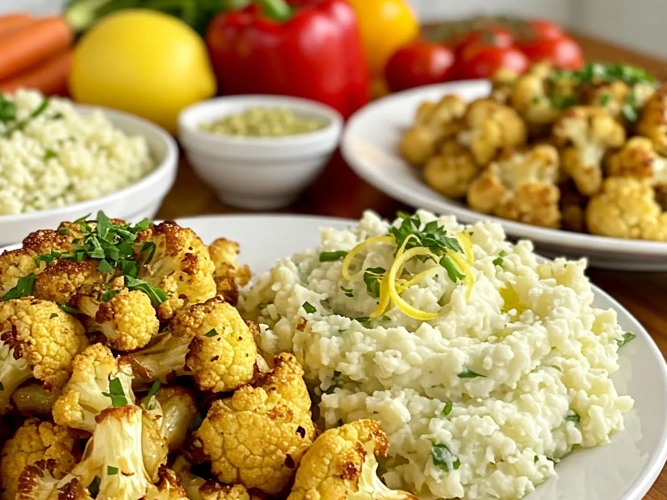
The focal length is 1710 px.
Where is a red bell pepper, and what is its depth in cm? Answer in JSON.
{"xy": [290, 49], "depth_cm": 89.6}
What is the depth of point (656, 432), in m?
0.587
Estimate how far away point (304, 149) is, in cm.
78.7
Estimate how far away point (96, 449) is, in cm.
55.5
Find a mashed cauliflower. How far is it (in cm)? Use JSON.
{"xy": [455, 361], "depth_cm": 58.8}
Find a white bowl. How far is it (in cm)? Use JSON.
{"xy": [258, 156], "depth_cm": 78.2}
